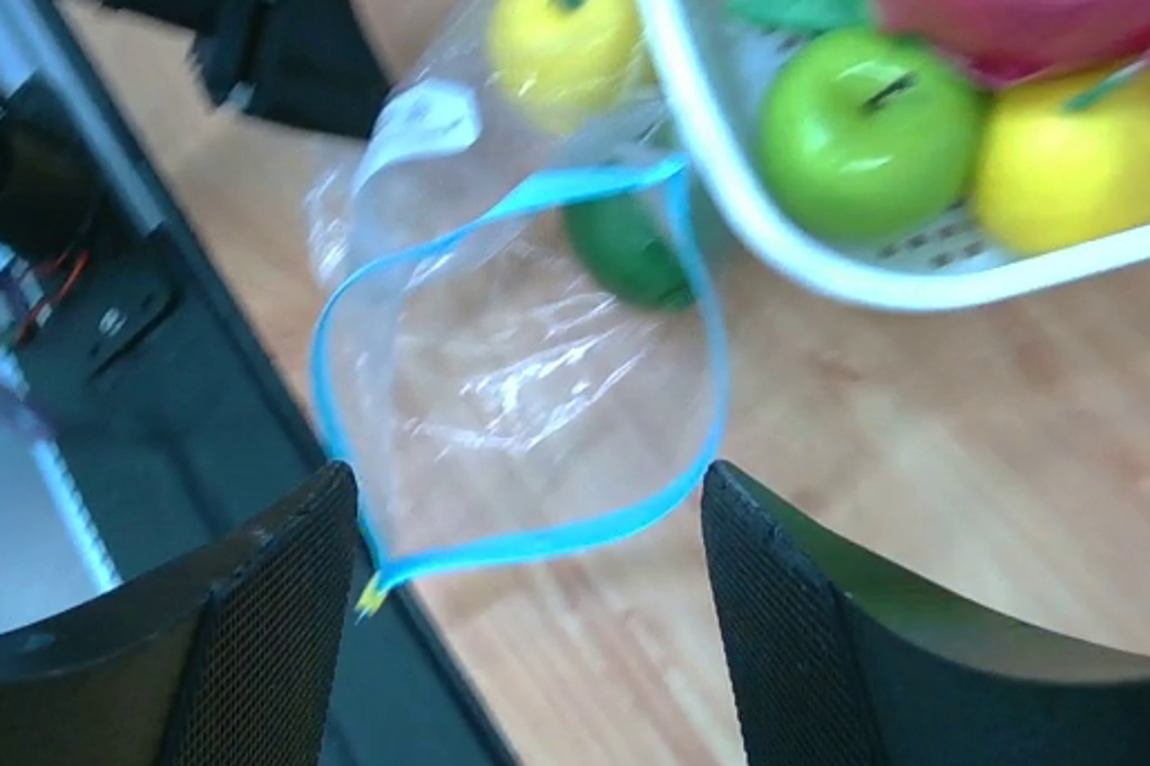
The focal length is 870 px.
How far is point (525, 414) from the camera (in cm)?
39.2
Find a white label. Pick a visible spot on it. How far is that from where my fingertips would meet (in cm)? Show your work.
Where the fingertips would meet: pixel (530, 480), depth ≈ 14.9 cm
White label: pixel (429, 121), depth ≈ 31.8 cm
Ahead = object depth − fingertip depth = 31.8 − 14.9 = 16.9 cm
Right of the fingertips ≈ -3.8 cm
Down from the fingertips ≈ -10.9 cm
Distance = √(ahead² + right² + down²) = √(16.9² + (-3.8)² + (-10.9)²) = 20.5 cm
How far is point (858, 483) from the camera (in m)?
0.34
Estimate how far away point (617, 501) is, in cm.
37.1
